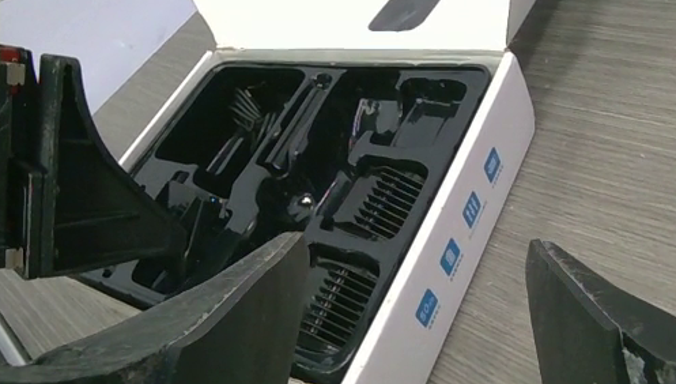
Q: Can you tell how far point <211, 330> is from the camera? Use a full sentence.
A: Point <211, 330> lies at roughly 9.5 cm from the camera.
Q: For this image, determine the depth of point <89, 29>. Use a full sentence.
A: The depth of point <89, 29> is 71.7 cm.
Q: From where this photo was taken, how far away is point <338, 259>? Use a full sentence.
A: Point <338, 259> lies at roughly 31.3 cm from the camera.
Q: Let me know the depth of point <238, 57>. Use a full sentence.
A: The range from the camera to point <238, 57> is 48.1 cm.
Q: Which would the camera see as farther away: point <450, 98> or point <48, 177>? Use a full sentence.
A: Comparing how far point <450, 98> and point <48, 177> are from the camera, the farther is point <450, 98>.
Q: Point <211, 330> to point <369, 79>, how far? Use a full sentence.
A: A straight line from point <211, 330> to point <369, 79> would be 31.6 cm long.
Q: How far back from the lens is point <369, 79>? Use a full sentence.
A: Point <369, 79> has a depth from the camera of 39.4 cm.
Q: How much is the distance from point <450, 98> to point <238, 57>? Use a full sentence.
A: Point <238, 57> lies at a distance from point <450, 98> of about 20.5 cm.
